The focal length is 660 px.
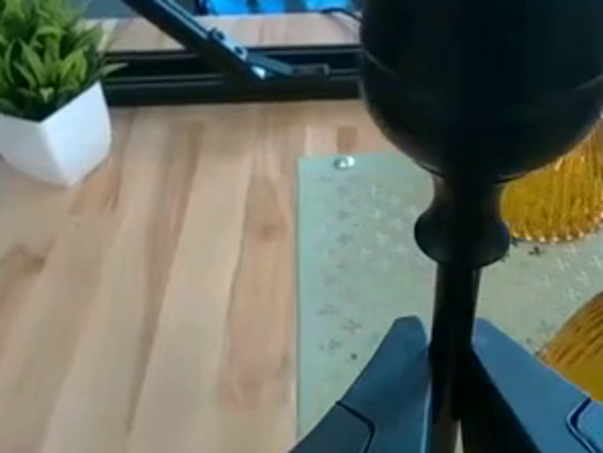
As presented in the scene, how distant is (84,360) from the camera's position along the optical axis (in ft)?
1.396

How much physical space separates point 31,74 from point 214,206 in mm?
154

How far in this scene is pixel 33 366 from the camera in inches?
16.77

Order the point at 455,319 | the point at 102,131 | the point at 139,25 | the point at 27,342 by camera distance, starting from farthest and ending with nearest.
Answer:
the point at 139,25, the point at 102,131, the point at 27,342, the point at 455,319

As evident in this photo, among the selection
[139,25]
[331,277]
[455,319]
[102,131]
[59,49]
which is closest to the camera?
[455,319]

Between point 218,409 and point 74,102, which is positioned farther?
point 74,102

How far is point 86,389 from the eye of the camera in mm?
409

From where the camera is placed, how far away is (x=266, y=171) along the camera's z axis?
0.554 m

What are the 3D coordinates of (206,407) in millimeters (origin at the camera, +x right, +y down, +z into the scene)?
(-54, 104, 390)

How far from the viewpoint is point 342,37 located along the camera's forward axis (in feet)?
2.335

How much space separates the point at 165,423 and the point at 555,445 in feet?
1.145

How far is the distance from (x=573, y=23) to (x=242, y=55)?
0.568m

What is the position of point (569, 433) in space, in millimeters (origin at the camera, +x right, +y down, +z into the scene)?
(28, 21, 65)

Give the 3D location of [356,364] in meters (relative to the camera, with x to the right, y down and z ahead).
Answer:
(0.020, 0.049, 0.234)

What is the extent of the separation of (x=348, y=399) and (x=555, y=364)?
0.144 m

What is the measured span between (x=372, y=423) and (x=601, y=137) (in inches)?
9.32

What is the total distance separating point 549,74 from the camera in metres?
0.071

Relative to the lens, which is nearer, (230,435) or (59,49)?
(230,435)

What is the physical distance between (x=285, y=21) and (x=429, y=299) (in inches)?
22.29

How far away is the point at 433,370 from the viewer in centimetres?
8.7

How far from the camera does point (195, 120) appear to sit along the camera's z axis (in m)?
0.622

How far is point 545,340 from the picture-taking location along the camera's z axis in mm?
235

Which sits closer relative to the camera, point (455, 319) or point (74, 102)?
point (455, 319)
